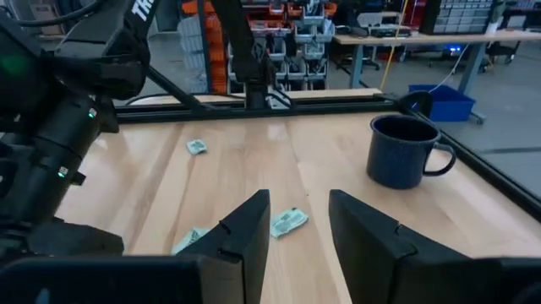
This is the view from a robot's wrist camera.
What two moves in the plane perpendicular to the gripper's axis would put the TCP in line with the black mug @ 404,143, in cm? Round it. You'd move 18 cm right and 7 cm down.
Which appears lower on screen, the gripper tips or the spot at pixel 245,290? In the 2D image, the spot at pixel 245,290 appears lower than the gripper tips.
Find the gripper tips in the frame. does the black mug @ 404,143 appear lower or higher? In the frame, the black mug @ 404,143 appears higher than the gripper tips.
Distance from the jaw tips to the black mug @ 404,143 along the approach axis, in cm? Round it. That'd be 27 cm.
